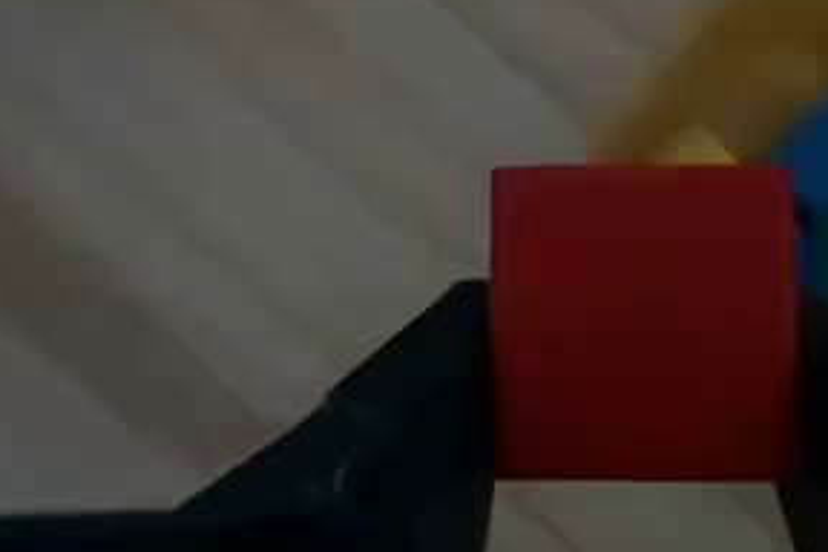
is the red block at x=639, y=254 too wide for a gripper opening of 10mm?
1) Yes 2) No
1)
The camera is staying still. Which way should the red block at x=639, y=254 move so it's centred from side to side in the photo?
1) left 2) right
1)
